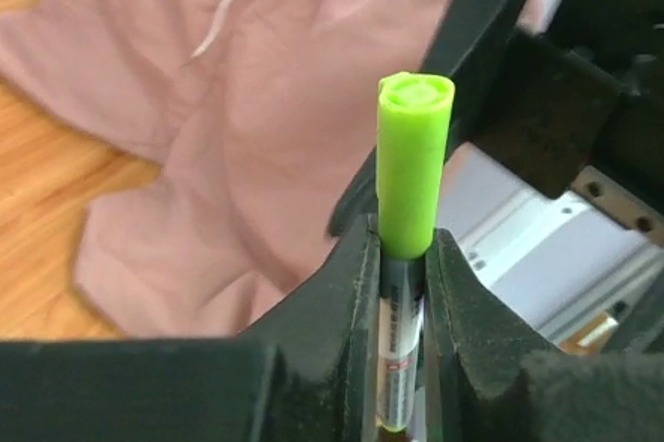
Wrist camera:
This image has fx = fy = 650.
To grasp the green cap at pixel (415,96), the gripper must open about 1.1 cm.
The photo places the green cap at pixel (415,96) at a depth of 10.3 cm.
